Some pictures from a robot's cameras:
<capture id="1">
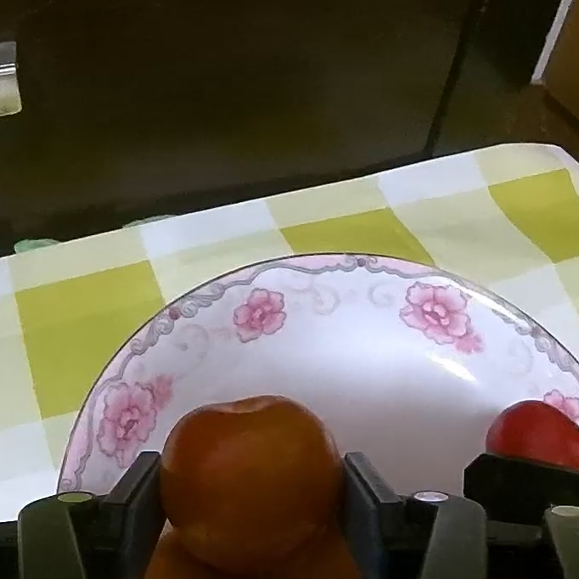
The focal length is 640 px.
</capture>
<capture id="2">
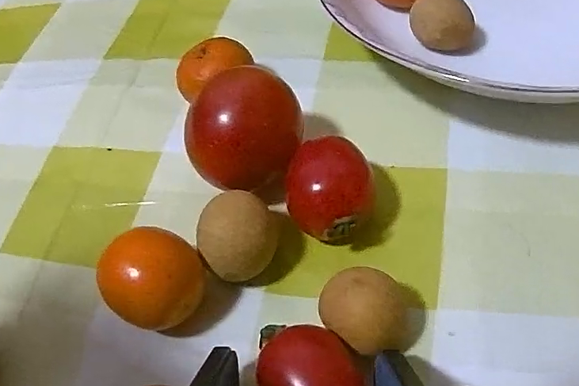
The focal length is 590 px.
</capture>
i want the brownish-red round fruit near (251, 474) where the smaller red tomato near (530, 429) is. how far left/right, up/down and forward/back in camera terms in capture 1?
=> Right by 7.3 cm / up by 0.2 cm / forward by 3.1 cm
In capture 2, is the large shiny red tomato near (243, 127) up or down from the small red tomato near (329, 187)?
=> Up
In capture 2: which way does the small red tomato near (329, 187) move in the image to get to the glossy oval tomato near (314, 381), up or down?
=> Down
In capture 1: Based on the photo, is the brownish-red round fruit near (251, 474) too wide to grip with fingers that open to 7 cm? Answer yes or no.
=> No
